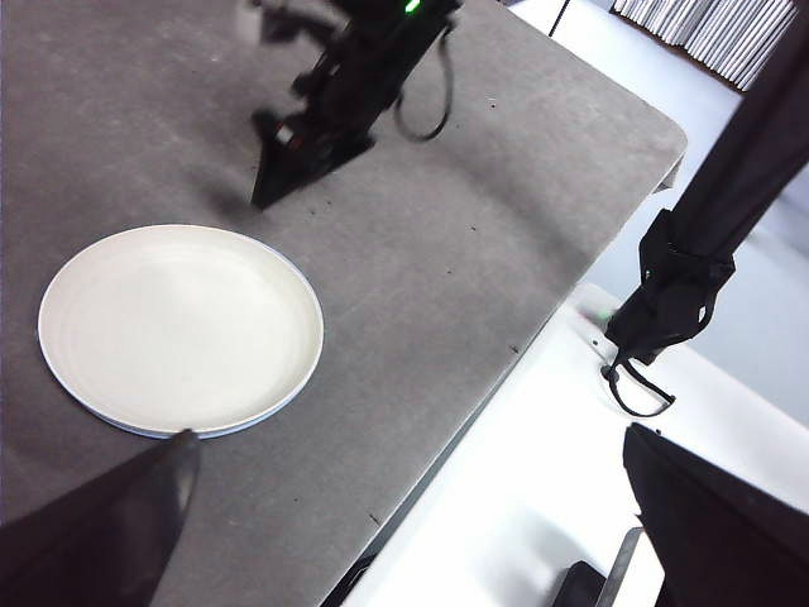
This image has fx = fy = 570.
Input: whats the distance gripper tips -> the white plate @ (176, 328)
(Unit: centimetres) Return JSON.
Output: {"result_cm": 39.8}
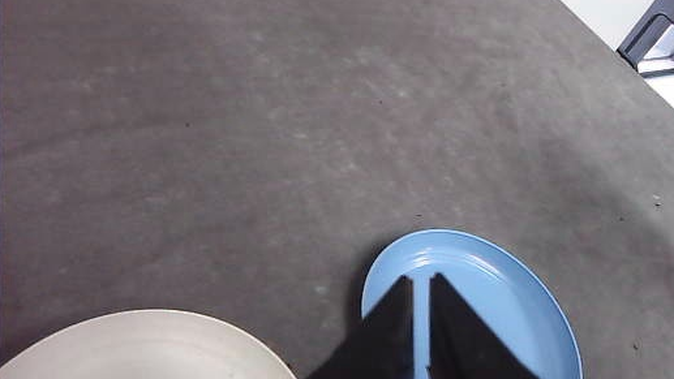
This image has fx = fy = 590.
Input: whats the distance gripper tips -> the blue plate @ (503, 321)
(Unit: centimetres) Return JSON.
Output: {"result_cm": 43.5}
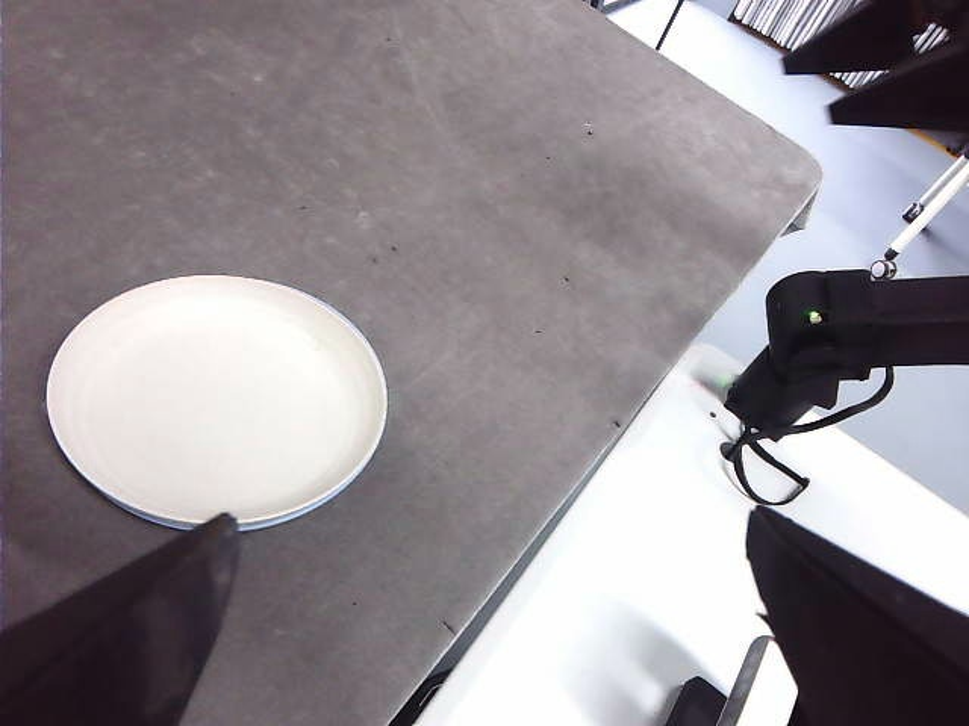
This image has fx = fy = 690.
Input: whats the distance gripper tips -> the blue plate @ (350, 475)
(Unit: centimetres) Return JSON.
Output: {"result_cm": 34.7}
